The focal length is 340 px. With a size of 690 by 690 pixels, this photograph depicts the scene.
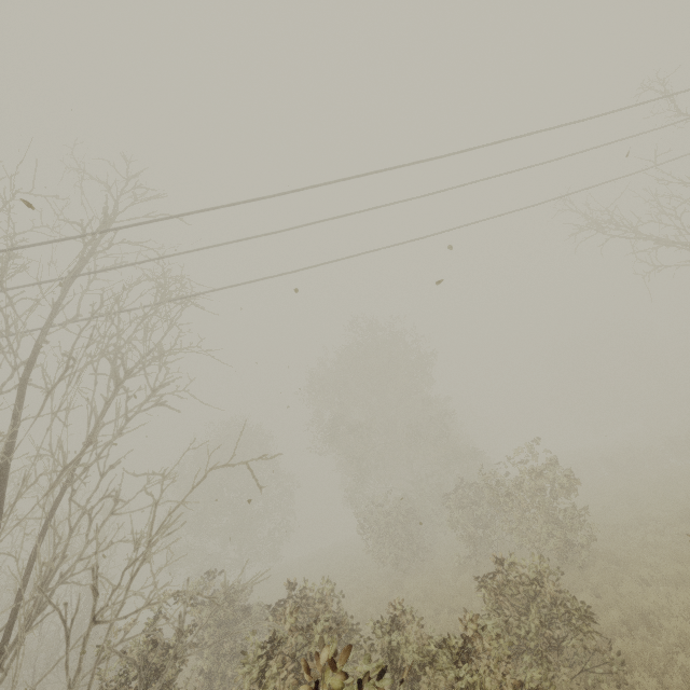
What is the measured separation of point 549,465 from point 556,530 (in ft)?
6.83

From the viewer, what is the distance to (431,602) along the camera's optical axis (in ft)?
40.5

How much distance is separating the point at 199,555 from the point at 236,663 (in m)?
23.5

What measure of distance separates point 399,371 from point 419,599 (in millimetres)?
16012

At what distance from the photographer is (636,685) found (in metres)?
5.75

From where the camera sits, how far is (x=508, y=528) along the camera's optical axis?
12672mm

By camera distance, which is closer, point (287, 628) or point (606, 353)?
point (287, 628)

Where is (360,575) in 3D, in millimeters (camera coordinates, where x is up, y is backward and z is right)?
(-14126, -21172, 959)

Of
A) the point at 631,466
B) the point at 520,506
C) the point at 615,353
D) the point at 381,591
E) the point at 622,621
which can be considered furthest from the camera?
the point at 615,353

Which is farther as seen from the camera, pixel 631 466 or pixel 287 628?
pixel 631 466

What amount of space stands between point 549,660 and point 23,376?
10862 millimetres

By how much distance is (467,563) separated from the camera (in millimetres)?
15805

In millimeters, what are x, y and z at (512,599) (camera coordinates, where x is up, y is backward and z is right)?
(-5136, -6949, 3377)

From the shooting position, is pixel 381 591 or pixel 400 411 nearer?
pixel 381 591

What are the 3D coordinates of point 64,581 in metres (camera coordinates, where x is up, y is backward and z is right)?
(-4.17, -6.08, -4.95)

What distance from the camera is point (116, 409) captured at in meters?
8.00

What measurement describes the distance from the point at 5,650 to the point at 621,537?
16694 millimetres

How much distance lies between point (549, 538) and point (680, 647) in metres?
5.97

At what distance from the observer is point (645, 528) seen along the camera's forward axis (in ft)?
42.0

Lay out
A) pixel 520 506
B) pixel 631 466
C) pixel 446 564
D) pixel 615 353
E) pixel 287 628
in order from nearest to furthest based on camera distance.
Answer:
1. pixel 287 628
2. pixel 520 506
3. pixel 446 564
4. pixel 631 466
5. pixel 615 353
